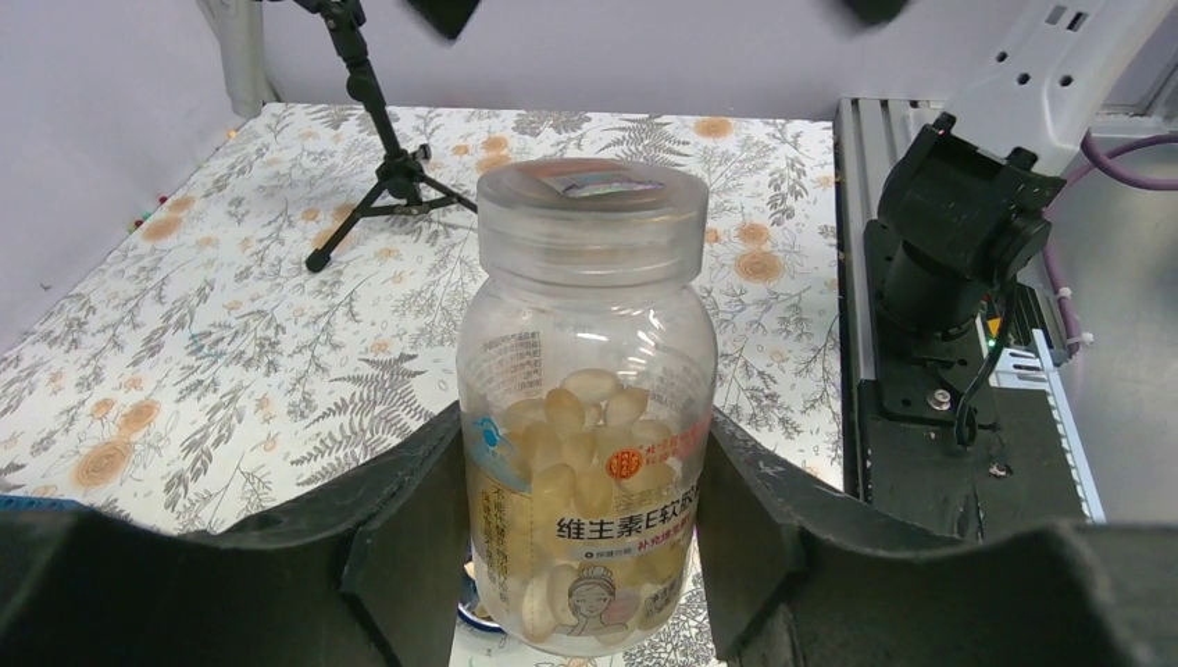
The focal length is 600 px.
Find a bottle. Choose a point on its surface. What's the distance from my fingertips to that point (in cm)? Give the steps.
Where the fingertips would meet: pixel (583, 415), depth ≈ 14.9 cm
Bottle: pixel (586, 339), depth ≈ 9.4 cm
Forward = object depth - fingertip depth = 9.4 - 14.9 = -5.5 cm
Right of the fingertips ≈ 0.1 cm
Down from the fingertips ≈ -1.9 cm
Total distance = √(forward² + right² + down²) = √((-5.5)² + 0.1² + (-1.9)²) = 5.8 cm
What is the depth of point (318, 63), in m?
0.76
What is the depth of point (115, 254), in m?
0.60
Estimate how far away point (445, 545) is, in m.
0.11
